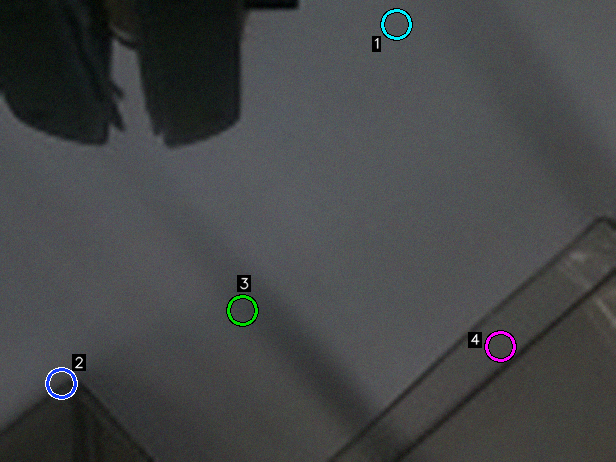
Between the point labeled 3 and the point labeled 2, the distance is 3.6 centimeters.
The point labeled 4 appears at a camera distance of 12.8 centimeters.
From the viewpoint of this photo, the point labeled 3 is 18.9 centimeters away.
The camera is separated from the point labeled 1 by 18.0 centimeters.
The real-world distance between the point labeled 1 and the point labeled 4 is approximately 7.4 centimeters.
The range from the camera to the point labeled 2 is 18.4 centimeters.
